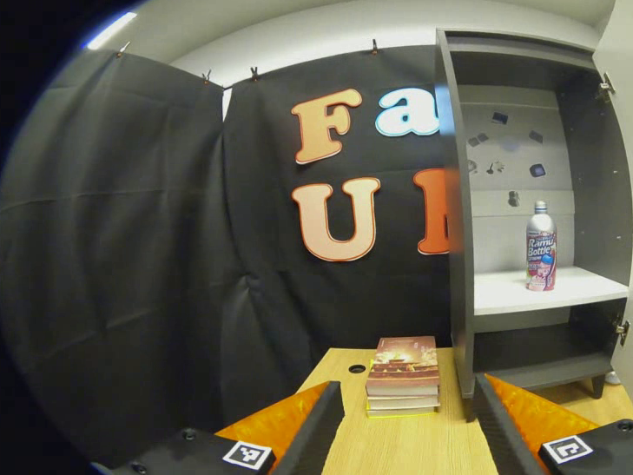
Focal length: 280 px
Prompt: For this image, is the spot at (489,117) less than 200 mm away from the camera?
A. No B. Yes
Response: A.

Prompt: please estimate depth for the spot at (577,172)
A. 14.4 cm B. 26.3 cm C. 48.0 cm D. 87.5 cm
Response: C.

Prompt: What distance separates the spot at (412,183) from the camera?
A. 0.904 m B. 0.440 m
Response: A.

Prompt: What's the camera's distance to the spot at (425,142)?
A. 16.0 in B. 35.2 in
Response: B.

